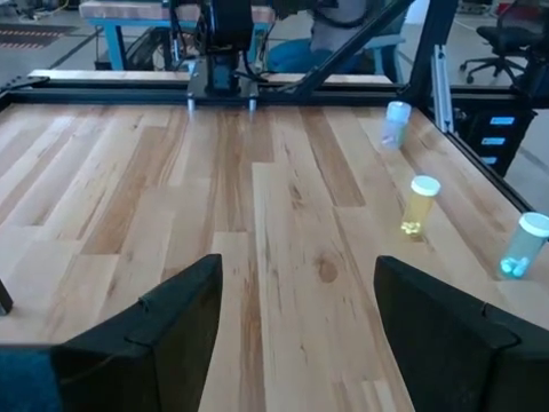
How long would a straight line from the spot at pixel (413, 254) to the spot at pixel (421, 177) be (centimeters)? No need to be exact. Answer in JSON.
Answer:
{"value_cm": 8}
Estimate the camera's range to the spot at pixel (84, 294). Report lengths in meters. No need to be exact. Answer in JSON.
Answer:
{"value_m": 0.32}
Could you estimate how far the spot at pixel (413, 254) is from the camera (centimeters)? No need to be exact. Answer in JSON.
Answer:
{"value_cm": 37}
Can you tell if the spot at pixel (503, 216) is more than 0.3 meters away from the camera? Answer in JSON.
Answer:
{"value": true}
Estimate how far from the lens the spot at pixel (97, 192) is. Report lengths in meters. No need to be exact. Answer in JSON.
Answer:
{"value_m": 0.44}
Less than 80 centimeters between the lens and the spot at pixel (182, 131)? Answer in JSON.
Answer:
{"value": true}
